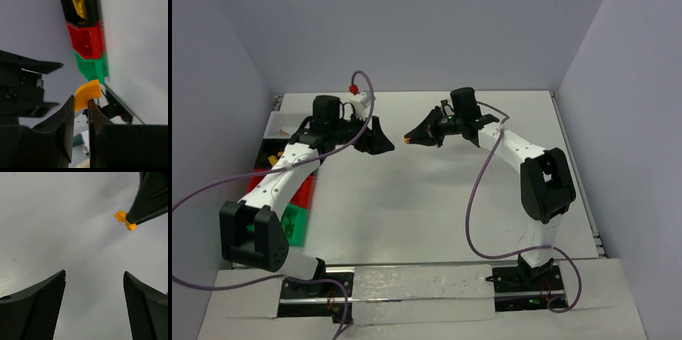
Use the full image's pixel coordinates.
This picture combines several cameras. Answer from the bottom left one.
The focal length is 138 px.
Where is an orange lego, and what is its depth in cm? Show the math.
Location: (124, 220)
Edges: (117, 212), (134, 229)
Size in pixels = √((134 − 117)² + (229 − 212)²) = 24 px
Physical size ≈ 3.6 cm
Distance = focal length × physical size ÷ size in pixels = 138 × 3.6 ÷ 24 = 20.7 cm
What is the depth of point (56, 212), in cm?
35.9
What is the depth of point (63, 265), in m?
0.346
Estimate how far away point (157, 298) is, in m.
0.076
